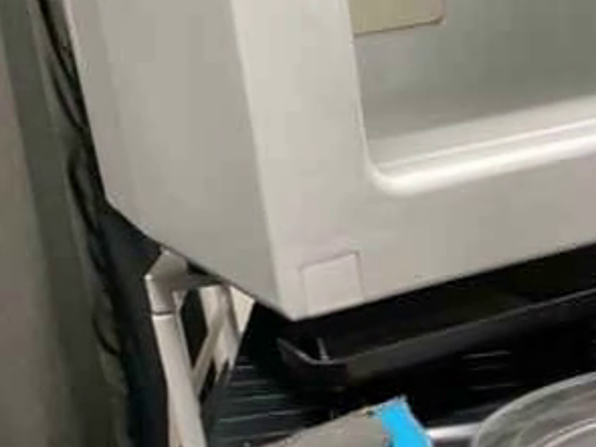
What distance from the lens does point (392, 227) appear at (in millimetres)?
276

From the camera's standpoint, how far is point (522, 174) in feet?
0.96

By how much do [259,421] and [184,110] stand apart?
10.9cm

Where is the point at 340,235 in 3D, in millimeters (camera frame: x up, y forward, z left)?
(-4, 269, -13)

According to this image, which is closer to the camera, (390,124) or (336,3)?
(336,3)

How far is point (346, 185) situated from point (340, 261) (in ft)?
0.07

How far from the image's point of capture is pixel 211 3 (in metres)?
0.26

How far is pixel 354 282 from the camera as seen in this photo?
273 mm

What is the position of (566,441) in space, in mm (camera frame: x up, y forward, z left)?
(-57, 235, -70)

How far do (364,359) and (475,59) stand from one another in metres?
0.38

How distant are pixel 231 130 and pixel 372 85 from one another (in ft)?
1.08

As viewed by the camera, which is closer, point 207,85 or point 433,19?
point 207,85

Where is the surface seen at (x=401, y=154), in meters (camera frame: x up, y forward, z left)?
(0.025, 0.334, -0.037)

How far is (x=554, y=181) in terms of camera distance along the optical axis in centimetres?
29.7

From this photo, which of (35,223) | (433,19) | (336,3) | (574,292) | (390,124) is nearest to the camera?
(336,3)

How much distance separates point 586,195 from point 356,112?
0.09 metres

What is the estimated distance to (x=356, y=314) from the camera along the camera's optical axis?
0.28 m

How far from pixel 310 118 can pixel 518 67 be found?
0.39 metres

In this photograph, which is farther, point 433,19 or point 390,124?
point 433,19

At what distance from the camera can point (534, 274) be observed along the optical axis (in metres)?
0.31

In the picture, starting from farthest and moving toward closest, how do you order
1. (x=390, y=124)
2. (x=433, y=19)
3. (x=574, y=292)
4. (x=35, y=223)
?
(x=35, y=223)
(x=433, y=19)
(x=390, y=124)
(x=574, y=292)

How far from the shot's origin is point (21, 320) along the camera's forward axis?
0.85m

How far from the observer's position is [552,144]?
301 mm
